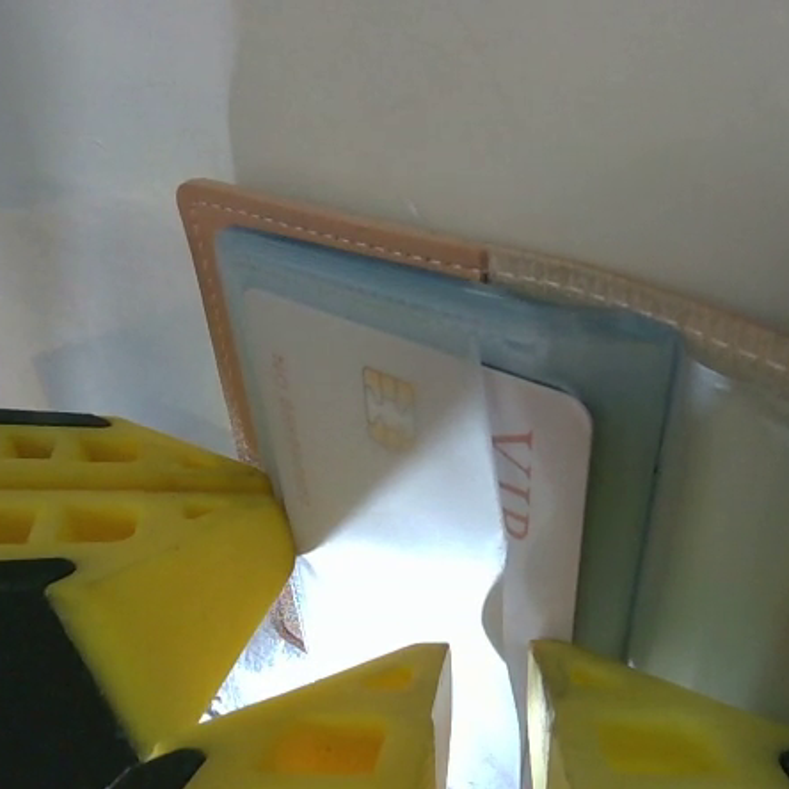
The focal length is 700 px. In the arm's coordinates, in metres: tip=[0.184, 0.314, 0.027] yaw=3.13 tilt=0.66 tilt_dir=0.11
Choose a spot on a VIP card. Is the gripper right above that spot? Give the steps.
VIP card: at (539, 507)
Going straight down, the gripper lands at: (517, 648)
Offset right in the image ~ 0.002 m
Offset up in the image ~ 0.025 m
Image right, in the arm's axes = (cos(yaw), sin(yaw)) = (cos(3.13), sin(3.13)) = (-1.000, 0.012)
Image up, in the arm's axes = (-sin(yaw), cos(yaw)) = (-0.012, -1.000)
Move = offset right * image right + offset up * image up = 0.002 * (-1.000, 0.012) + 0.025 * (-0.012, -1.000) = (-0.002, -0.025) m
Goal = tip + move = (0.184, 0.314) + (-0.002, -0.025) = (0.182, 0.289) m
Distance to move = sqrt((-0.002)**2 + (-0.025)**2) = 0.025 m
Lined up (within 0.02 m)? 0.025 >= 0.02, so no
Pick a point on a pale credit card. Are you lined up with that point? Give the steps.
Pale credit card: at (361, 507)
Going straight down, the gripper lands at: (517, 648)
Offset right in the image ~ -0.030 m
Offset up in the image ~ 0.012 m
Image right, in the arm's axes = (cos(yaw), sin(yaw)) = (cos(3.13), sin(3.13)) = (-1.000, 0.012)
Image up, in the arm's axes = (-sin(yaw), cos(yaw)) = (-0.012, -1.000)
Move = offset right * image right + offset up * image up = -0.030 * (-1.000, 0.012) + 0.012 * (-0.012, -1.000) = (0.030, -0.012) m
Goal = tip + move = (0.184, 0.314) + (0.030, -0.012) = (0.214, 0.302) m
Distance to move = sqrt(0.030**2 + (-0.012)**2) = 0.032 m
Lined up (within 0.02 m)? 0.032 >= 0.02, so no
